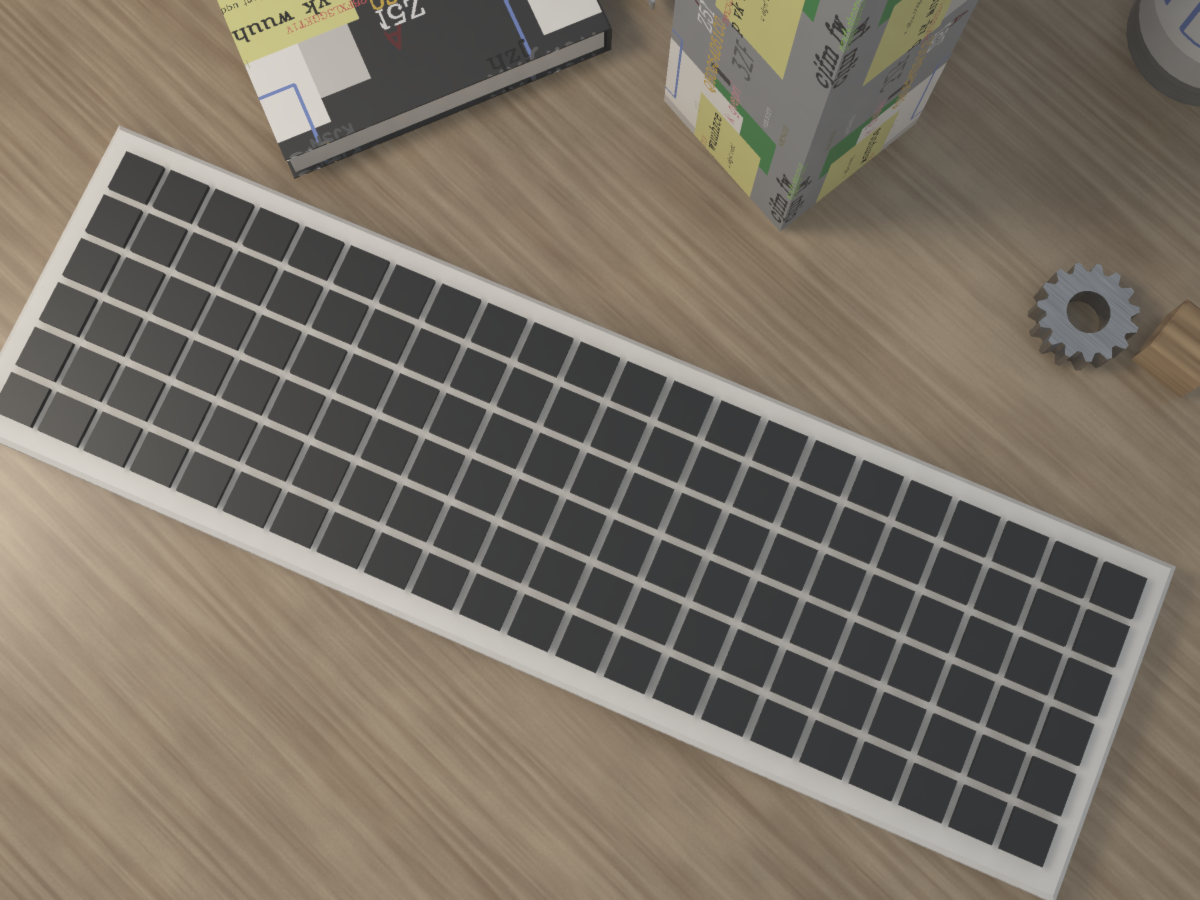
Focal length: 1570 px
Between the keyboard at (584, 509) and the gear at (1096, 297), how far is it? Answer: Roughly 21.3 centimeters.
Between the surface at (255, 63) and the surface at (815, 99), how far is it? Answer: Roughly 23.2 centimeters.
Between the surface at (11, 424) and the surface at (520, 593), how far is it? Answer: Roughly 20.0 centimeters.
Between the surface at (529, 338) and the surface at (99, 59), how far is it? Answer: Roughly 21.2 centimeters.
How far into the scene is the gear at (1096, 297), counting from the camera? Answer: Roughly 60.0 centimeters.
